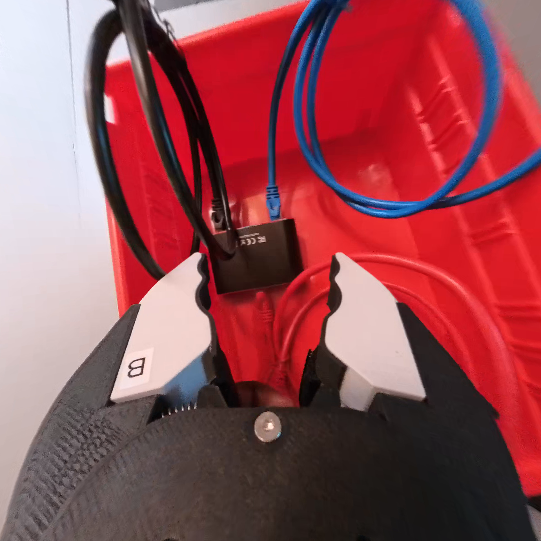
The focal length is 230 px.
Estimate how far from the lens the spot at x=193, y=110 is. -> approx. 0.131 m
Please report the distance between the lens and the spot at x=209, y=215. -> approx. 0.220 m
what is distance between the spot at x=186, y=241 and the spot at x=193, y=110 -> approx. 0.089 m
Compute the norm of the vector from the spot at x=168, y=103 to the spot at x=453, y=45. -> approx. 0.181 m
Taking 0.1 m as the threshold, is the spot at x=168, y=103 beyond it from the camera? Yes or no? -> yes
